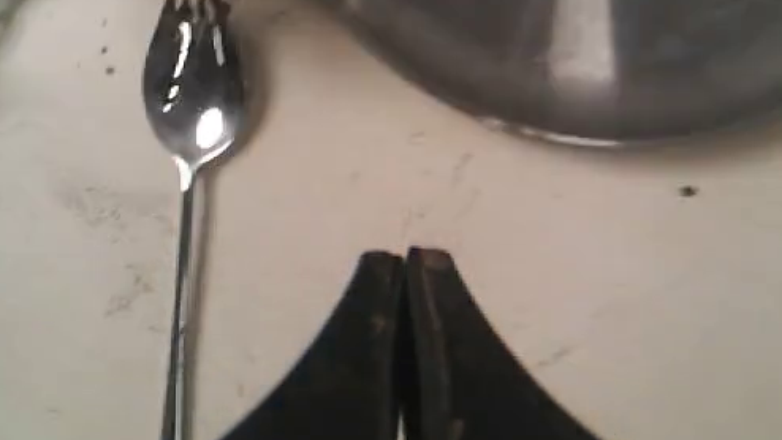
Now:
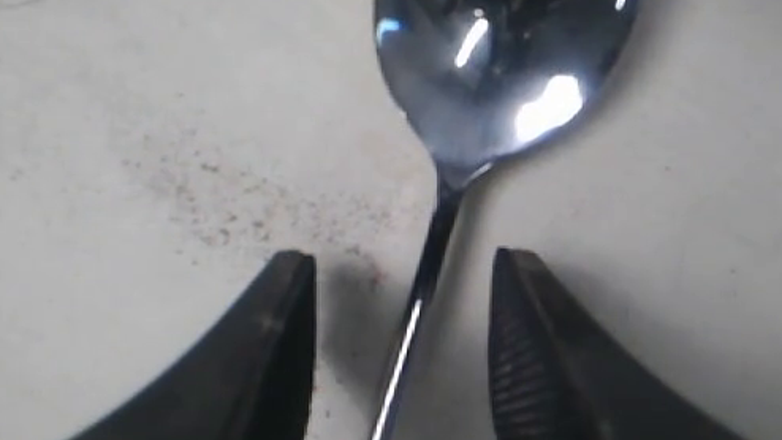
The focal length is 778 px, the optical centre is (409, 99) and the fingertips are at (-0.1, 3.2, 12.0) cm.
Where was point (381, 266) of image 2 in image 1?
[172, 222]
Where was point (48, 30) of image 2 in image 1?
[17, 140]
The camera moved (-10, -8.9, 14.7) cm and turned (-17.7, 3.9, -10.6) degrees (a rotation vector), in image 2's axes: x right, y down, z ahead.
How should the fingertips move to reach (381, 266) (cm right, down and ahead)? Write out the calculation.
In image 1: (172, 222)
Lens distortion: small
With the camera's turn undone = (172, 222) rotated by (17.7, -3.9, 10.6) degrees = (114, -72)
Parallax in y = -72 - 266 = -338 px
Pixels from centre = -72 - 99 = -171 px
Depth = (focal length · move down - pixels from centre · move ahead) / parallax = (778 · (-8.9) - (-171) · 14.7) / (-338) = (-6924.2 - (-2513.7)) / (-338) = -4410.5 / (-338) = 13.0 cm
Right of the camera = (x - centre x) · depth / focal length = (381 - 409) · 13.0 / 778 = -0.5 cm
Down from the camera = (y - centre y) · depth / focal length = (266 - 99) · 13.0 / 778 = 2.8 cm
Offset = (right, down, depth) - fingertips = (-0.5, 2.8, 13.0) - (-0.1, 3.2, 12.0) = (-0.4, -0.4, 1.0) cm
Between the fingers? maybe
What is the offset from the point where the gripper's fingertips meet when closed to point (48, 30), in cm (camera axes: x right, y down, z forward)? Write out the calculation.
In image 1: (17, 140)
Lens distortion: small
With the camera's turn undone = (17, 140) rotated by (17.7, -3.9, 10.6) degrees = (-51, -193)
Parallax in y = -193 - 30 = -223 px
Pixels from centre = -193 - 99 = -292 px
Depth = (focal length · move down - pixels from centre · move ahead) / parallax = (778 · (-8.9) - (-292) · 14.7) / (-223) = (-6924.2 - (-4292.4)) / (-223) = -2631.8 / (-223) = 11.8 cm
Right of the camera = (x - centre x) · depth / focal length = (48 - 409) · 11.8 / 778 = -5.5 cm
Down from the camera = (y - centre y) · depth / focal length = (30 - 99) · 11.8 / 778 = -1.0 cm
Offset = (right, down, depth) - fingertips = (-5.5, -1.0, 11.8) - (-0.1, 3.2, 12.0) = (-5.4, -4.2, -0.2) cm
Between the fingers? no
